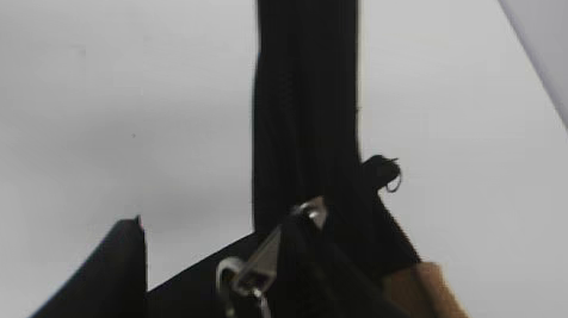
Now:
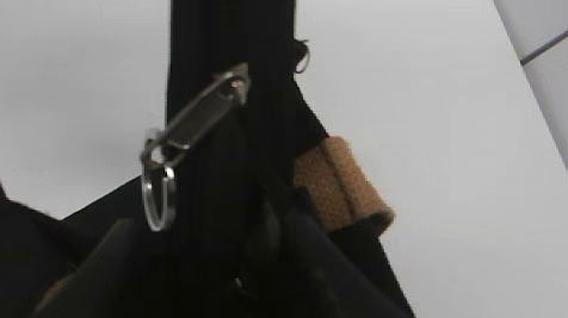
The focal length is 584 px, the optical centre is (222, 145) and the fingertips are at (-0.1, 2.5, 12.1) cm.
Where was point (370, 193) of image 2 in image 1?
out of view
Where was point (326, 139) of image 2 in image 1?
[418, 265]
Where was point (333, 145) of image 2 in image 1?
[426, 272]
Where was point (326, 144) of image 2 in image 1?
[418, 270]
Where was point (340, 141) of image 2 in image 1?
[433, 266]
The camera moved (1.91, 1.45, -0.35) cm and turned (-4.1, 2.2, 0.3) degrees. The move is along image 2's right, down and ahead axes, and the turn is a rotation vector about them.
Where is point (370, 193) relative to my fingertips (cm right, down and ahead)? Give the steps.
In image 1: out of view, so can't triangulate
Depth by eye ~ 18.5 cm
Right of the camera = (x - centre x) * depth / focal length = (370 - 222) * 18.5 / 584 = 4.7 cm
Down from the camera = (y - centre y) * depth / focal length = (193 - 145) * 18.5 / 584 = 1.5 cm
Offset = (right, down, depth) - fingertips = (4.7, 1.5, 18.5) - (-0.1, 2.5, 12.1) = (4.8, -1.0, 6.4) cm
Would the fingertips close on that exact spot? no
